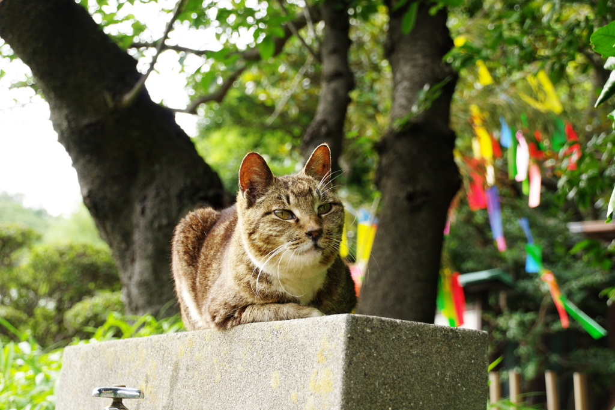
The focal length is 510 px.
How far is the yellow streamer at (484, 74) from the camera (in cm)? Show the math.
Edge pixels: (476, 60), (488, 85)
True size ≈ 27.9 cm
Size in the image = √((488 - 476)² + (85 - 60)²) = 28 px
Distance = focal length · true size / size in the image = 510 · 27.9 / 28 = 508.2 cm
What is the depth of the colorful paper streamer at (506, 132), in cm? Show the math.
Edge pixels: (503, 116), (503, 147)
True size ≈ 33.2 cm
Size in the image = 147 - 116 = 31 px
Distance = focal length · true size / size in the image = 510 · 33.2 / 31 = 546.2 cm
